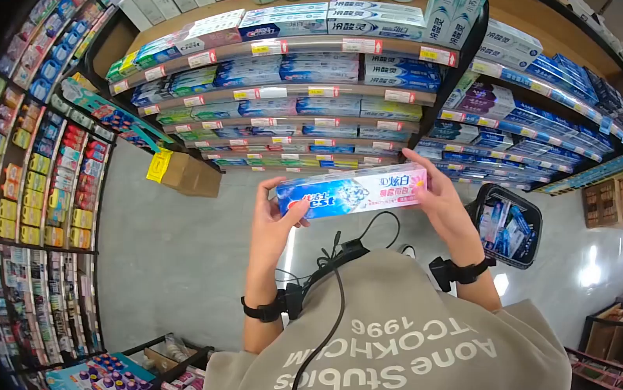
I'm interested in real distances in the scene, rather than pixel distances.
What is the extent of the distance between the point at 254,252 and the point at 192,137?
0.97 m

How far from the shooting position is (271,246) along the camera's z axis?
14.17 inches

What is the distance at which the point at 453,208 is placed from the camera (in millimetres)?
319

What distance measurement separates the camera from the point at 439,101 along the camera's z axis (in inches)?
25.47

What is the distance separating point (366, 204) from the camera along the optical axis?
0.36m

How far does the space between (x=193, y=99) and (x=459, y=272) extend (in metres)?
0.93

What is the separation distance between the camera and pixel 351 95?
807 millimetres

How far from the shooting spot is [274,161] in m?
1.44

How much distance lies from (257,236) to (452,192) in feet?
1.03

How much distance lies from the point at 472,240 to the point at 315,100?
0.70 metres

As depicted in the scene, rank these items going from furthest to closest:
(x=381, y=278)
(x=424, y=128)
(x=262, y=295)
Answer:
1. (x=424, y=128)
2. (x=381, y=278)
3. (x=262, y=295)

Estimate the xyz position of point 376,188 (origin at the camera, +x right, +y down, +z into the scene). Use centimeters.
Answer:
(9.5, -1.0, 34.9)

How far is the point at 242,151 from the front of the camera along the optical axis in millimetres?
1299

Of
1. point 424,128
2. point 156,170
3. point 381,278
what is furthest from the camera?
point 156,170

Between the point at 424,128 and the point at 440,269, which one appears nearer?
the point at 440,269

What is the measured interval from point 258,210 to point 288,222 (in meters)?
0.05

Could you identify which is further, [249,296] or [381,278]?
[381,278]

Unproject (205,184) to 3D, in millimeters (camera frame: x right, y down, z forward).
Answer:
(-714, -76, 1505)

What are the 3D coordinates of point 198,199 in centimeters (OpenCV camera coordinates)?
(-86.9, 2.9, 170.4)

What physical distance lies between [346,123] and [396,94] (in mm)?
340

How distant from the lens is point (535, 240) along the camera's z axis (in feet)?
3.06

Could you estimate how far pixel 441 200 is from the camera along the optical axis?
32.0 centimetres

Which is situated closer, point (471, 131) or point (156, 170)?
point (471, 131)
